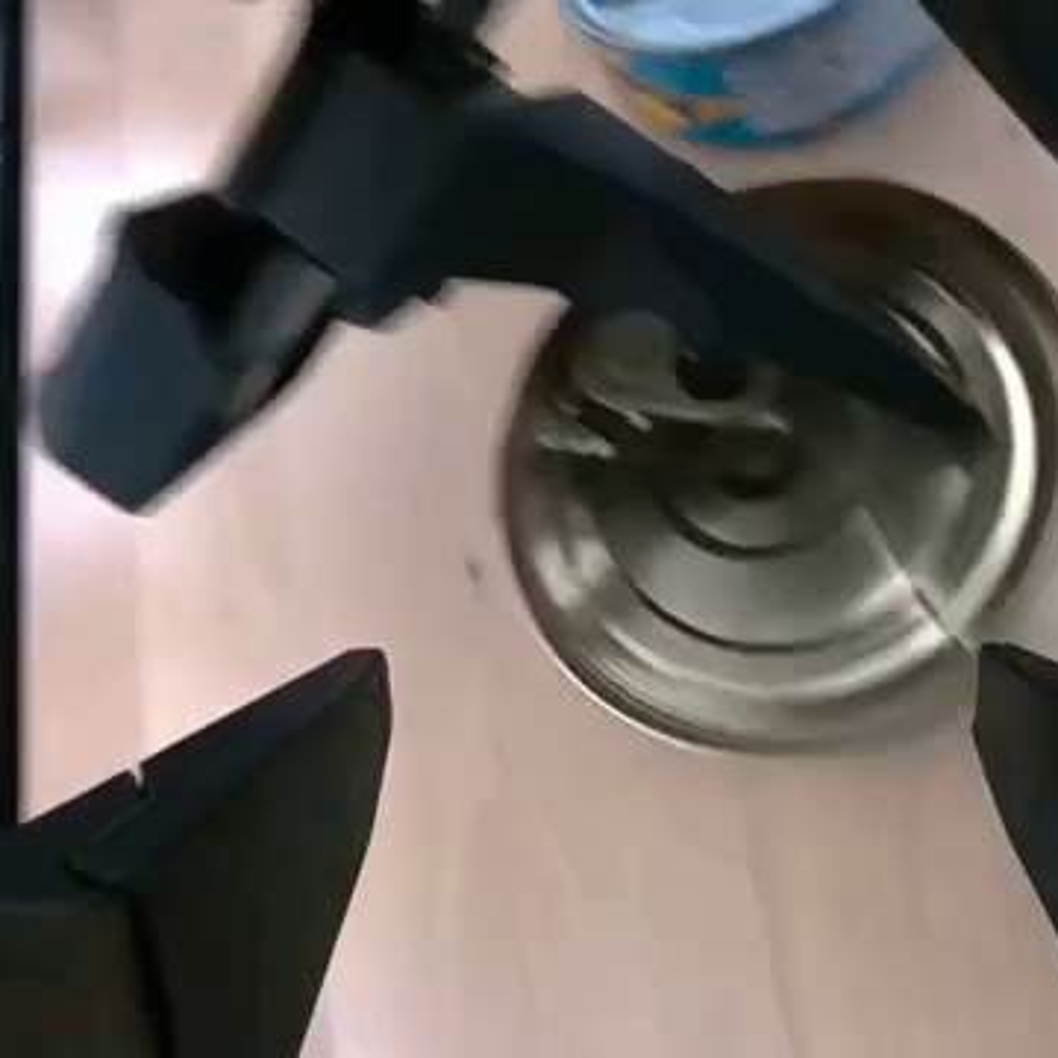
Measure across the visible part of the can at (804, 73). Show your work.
Actual size ≈ 5.9 cm
Edge pixels: (612, 73), (915, 73)
Apparent size = 915 − 612 = 303 px
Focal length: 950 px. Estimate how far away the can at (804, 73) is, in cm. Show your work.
Distance from the camera = focal length × actual size / apparent size = 950 × 5.9 / 303 = 18.5 cm
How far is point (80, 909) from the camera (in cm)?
5.5
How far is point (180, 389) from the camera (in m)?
0.106
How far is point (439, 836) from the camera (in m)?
0.192
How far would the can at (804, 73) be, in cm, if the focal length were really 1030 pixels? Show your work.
Distance from the camera = focal length × actual size / apparent size = 1030 × 5.9 / 303 = 20.1 cm
